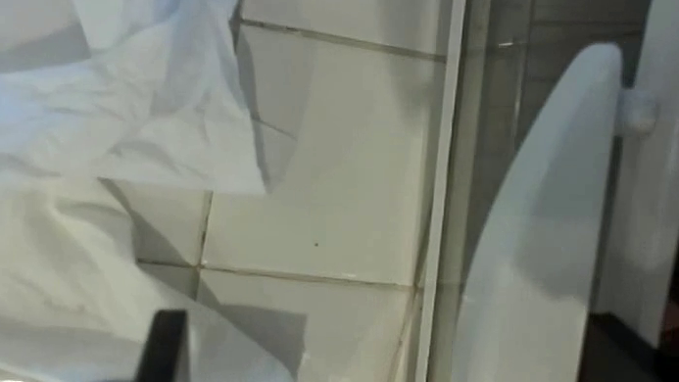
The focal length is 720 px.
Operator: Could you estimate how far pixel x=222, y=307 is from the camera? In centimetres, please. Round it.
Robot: Maybe 34 cm.
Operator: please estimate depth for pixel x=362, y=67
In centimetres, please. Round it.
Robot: 33 cm from the camera.
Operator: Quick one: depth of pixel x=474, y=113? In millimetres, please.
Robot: About 302 mm.
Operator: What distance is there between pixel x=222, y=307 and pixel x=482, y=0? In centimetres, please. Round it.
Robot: Around 17 cm.
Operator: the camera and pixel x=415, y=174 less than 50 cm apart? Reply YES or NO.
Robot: YES
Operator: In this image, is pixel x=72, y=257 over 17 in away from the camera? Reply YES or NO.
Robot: NO
